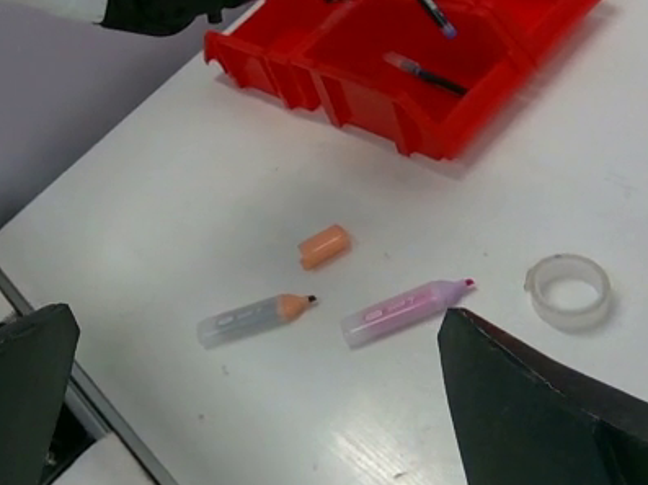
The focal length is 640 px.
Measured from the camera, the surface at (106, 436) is 50 centimeters away.
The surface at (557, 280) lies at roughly 46 centimeters from the camera.
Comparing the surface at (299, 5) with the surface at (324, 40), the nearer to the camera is the surface at (324, 40).
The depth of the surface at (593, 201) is 50 centimeters.
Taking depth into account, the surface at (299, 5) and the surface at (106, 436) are 51 centimeters apart.
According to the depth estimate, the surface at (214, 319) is 53 centimeters from the camera.
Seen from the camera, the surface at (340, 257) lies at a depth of 54 centimeters.
